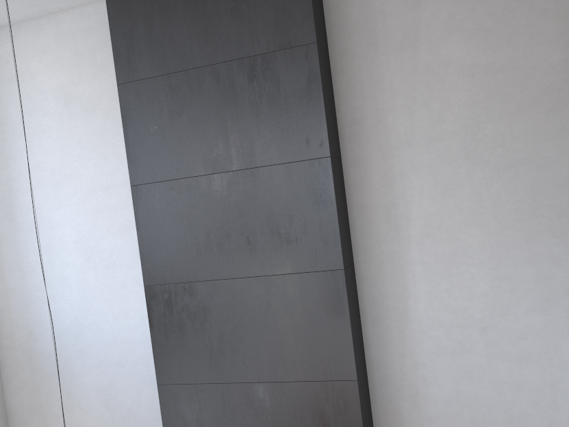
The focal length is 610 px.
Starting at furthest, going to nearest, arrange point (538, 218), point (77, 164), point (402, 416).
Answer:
point (77, 164), point (402, 416), point (538, 218)

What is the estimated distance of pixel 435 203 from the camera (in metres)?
4.05

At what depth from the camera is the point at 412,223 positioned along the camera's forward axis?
4105 millimetres

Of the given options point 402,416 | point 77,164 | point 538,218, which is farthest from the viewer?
point 77,164

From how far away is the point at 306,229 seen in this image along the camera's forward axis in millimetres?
4004

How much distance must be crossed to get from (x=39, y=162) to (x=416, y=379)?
344cm

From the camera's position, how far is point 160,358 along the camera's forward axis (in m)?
4.40

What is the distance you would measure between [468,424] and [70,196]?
11.4ft

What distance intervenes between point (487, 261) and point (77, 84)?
11.1 feet

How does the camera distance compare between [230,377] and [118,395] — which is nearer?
[230,377]

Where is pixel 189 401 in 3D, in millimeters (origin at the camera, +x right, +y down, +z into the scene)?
(-688, 1361, 4345)

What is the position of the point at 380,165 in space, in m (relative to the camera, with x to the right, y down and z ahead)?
(0.65, -0.33, 4.15)

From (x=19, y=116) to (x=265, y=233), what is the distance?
8.13 feet

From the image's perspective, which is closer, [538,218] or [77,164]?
[538,218]

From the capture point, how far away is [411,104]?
4066 mm

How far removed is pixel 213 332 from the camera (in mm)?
4252

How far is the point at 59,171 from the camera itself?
496 centimetres

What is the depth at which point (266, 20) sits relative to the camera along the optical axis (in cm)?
401

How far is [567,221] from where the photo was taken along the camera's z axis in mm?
3814

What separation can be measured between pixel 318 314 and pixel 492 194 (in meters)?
1.37

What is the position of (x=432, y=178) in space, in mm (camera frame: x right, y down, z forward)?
(981, -231, 4053)

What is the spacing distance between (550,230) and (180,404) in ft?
9.17
